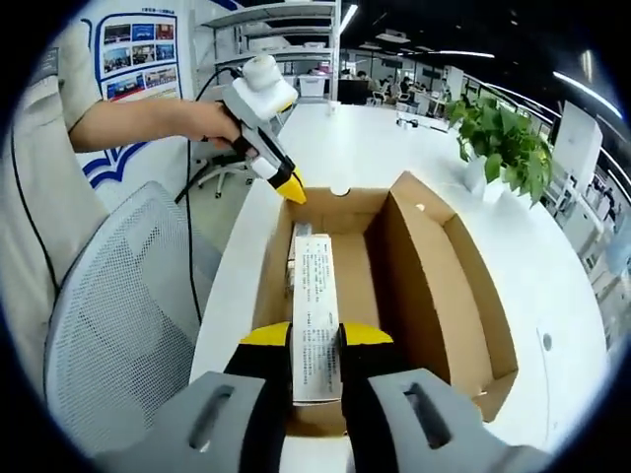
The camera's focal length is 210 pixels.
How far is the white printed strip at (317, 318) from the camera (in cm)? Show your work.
Actual span ~ 2.6 cm
Endpoints: (293, 319), (339, 318)
Span in the image = sqrt((339 - 293)**2 + (319 - 318)**2) = 46 px
Depth = focal length * actual span / span in the image = 210 * 2.6 / 46 = 11.9 cm
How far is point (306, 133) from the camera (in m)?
0.750
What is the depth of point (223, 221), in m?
1.513
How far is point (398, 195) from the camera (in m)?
0.298
